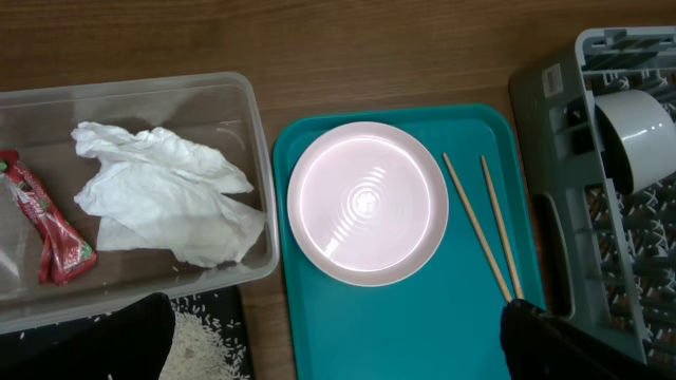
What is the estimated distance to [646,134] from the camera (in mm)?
333

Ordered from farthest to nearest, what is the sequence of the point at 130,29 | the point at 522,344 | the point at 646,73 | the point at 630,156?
the point at 646,73
the point at 130,29
the point at 630,156
the point at 522,344

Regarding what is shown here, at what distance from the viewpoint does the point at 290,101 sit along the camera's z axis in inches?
16.35

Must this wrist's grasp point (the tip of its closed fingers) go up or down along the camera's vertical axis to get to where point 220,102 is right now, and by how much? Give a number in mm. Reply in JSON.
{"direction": "up", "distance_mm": 123}

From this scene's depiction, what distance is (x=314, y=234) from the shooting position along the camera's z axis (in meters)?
0.386

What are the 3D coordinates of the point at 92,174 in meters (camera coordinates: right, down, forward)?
(-0.262, -0.017, 0.361)

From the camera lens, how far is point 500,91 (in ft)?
1.533

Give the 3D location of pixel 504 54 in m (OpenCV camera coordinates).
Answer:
(0.232, -0.192, 0.478)

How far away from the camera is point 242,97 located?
12.25 inches

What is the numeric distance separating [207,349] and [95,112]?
0.853 ft

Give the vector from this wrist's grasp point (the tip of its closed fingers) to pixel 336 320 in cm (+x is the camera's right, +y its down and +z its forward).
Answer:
(-0.2, 11.2, 29.0)

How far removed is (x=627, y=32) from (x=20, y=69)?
2.227 feet

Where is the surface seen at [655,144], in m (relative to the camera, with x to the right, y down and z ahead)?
(0.312, -0.046, 0.334)

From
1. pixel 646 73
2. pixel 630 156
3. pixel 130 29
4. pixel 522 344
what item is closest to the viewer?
pixel 522 344

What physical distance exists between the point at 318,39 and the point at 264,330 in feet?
1.165

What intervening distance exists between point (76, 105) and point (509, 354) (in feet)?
1.201

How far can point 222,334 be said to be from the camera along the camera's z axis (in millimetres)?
360

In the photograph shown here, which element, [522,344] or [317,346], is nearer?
[522,344]

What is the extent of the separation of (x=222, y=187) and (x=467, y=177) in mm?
296

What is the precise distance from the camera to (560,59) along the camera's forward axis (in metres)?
0.385

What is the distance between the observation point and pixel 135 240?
35.3 centimetres

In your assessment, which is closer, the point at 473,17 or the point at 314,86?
the point at 314,86

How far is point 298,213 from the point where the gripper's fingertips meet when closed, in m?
0.288

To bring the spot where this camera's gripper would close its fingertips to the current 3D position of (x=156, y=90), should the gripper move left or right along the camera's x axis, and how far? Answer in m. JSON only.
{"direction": "left", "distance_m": 0.159}

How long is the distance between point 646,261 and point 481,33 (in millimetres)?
379

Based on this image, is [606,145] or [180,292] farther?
[606,145]

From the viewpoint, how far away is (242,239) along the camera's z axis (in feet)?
1.189
